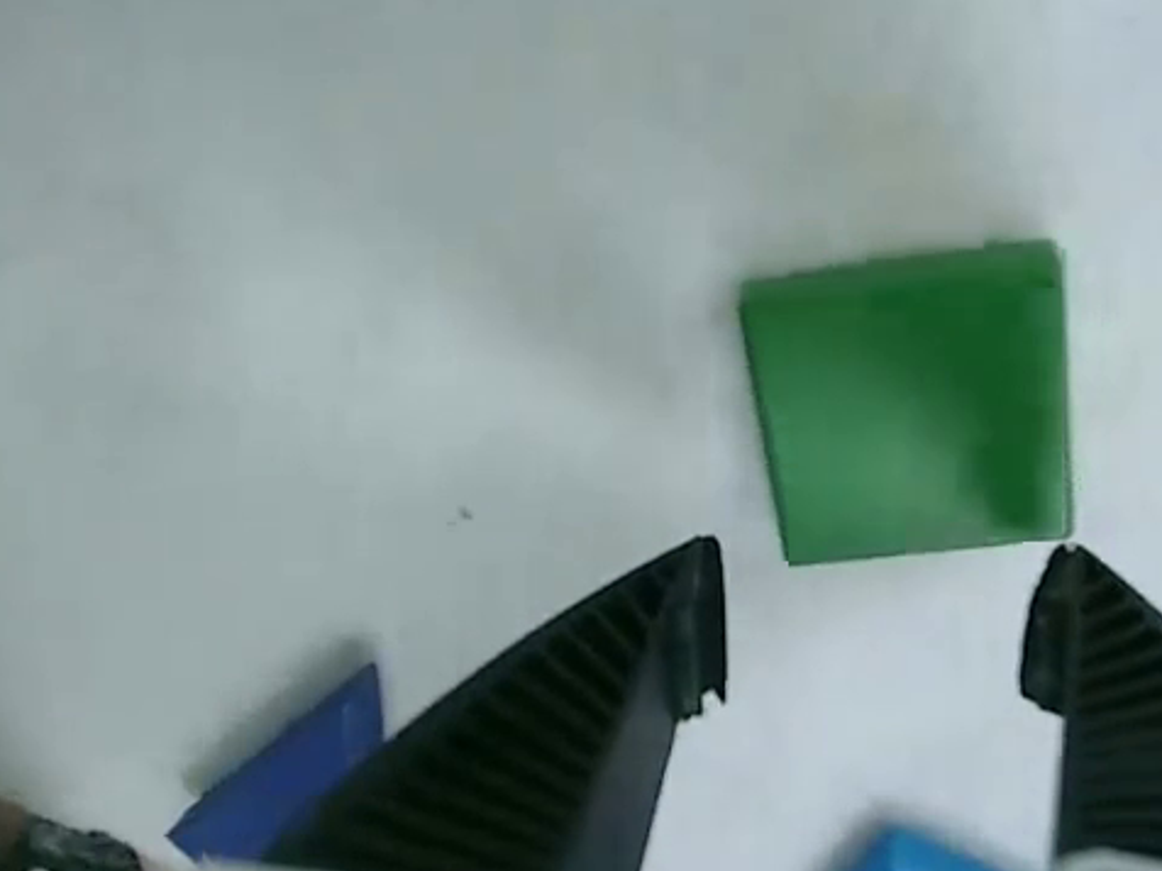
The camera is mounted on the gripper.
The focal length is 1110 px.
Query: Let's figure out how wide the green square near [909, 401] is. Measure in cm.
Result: The green square near [909, 401] measures 3.8 cm across.
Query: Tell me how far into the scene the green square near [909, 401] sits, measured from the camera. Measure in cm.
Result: The green square near [909, 401] lies at roughly 13.7 cm from the camera.
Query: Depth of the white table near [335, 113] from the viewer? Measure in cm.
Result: From the lens, the white table near [335, 113] is about 12.9 cm away.
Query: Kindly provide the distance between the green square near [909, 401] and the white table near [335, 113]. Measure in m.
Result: Taking depth into account, the green square near [909, 401] and the white table near [335, 113] are 0.076 m apart.
